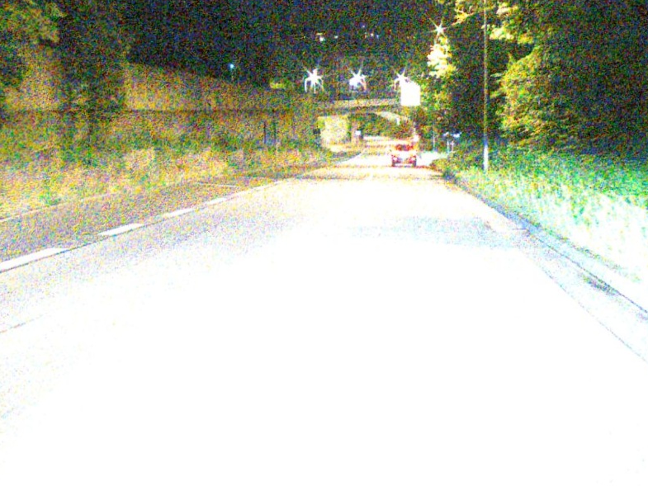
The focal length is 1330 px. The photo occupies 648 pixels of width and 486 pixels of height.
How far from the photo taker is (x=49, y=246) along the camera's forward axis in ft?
65.1

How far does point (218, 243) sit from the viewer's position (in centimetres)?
2055

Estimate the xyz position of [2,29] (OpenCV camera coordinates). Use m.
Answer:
(-6.59, -4.20, 27.72)

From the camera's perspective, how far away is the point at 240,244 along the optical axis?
68.2 feet

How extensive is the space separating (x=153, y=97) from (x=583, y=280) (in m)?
49.9

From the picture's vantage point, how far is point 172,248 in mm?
19768

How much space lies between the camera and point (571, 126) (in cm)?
3737

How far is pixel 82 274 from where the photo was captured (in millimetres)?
15870

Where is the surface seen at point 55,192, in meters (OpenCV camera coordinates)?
(-6.05, -1.11, 30.84)

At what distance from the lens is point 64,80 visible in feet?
151

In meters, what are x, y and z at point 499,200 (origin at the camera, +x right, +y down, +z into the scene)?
(4.41, -1.01, 33.30)

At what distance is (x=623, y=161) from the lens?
29.2m

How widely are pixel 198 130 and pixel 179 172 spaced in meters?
23.8

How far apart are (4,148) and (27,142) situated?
9.22 feet

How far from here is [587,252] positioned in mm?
17513
